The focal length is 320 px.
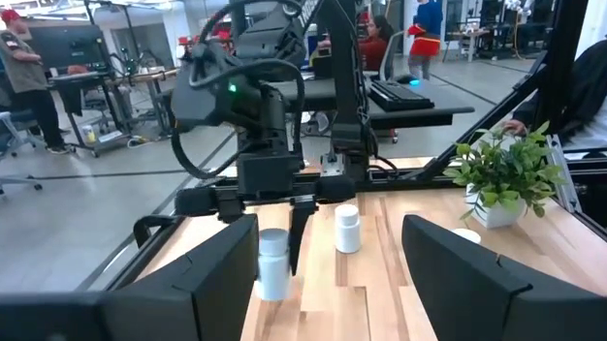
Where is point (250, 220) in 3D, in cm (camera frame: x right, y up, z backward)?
(-1.7, -1.6, -9.8)

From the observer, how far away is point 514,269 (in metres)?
0.066

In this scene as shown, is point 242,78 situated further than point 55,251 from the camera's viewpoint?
No

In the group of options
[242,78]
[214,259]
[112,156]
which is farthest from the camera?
[112,156]

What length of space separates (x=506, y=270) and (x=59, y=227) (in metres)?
2.825

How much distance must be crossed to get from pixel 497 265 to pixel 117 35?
4710mm

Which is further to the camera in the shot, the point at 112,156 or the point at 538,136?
the point at 112,156

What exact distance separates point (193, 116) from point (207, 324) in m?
0.241

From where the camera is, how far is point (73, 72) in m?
3.436

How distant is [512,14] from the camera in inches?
160.80

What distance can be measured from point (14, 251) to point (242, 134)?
8.260 feet

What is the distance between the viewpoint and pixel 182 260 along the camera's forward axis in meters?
0.071

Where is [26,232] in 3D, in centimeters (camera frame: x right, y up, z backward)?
(-195.7, -44.2, -218.7)

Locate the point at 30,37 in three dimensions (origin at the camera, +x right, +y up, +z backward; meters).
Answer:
(-2.760, 1.348, -3.151)

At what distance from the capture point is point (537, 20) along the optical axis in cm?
408.6

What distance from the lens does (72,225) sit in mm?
2230

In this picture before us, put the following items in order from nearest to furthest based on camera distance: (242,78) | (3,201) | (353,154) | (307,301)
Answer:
(242,78) < (307,301) < (353,154) < (3,201)

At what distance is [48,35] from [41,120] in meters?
0.905

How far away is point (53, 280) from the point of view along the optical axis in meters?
1.702

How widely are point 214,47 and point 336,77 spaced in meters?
0.341

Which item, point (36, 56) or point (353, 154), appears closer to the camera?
point (353, 154)

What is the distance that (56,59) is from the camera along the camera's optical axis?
331.2 centimetres

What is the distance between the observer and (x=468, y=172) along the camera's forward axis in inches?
20.47
